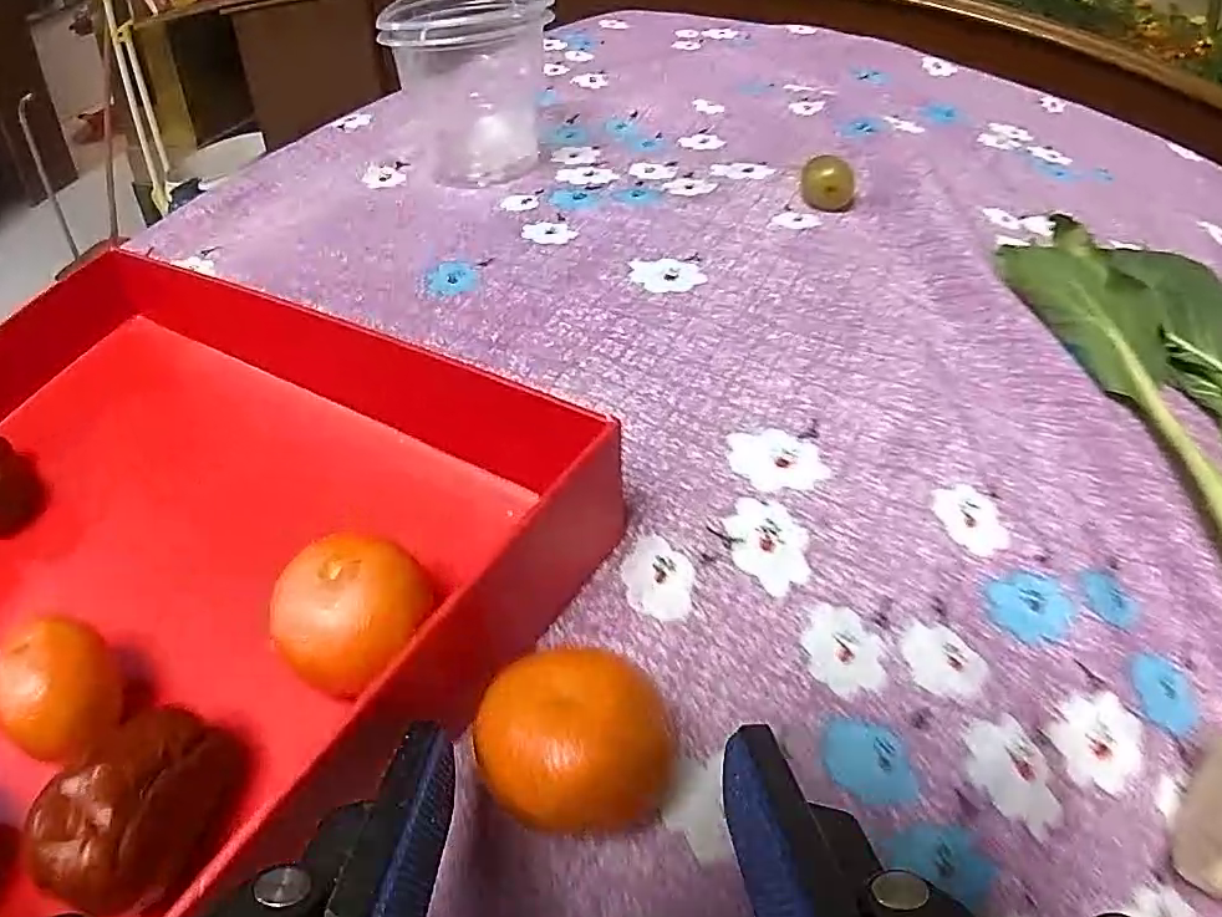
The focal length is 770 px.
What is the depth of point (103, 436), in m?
0.213
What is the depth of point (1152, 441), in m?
0.182
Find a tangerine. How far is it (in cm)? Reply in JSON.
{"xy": [59, 686], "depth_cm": 12.6}
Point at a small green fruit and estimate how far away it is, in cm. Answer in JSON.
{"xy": [826, 174], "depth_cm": 27.1}
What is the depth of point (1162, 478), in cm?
17.3
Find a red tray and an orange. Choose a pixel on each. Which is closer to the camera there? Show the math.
Red tray: pixel (197, 422), depth ≈ 21.2 cm
Orange: pixel (570, 737), depth ≈ 11.8 cm
Comparison: 11.8 < 21.2
Answer: orange
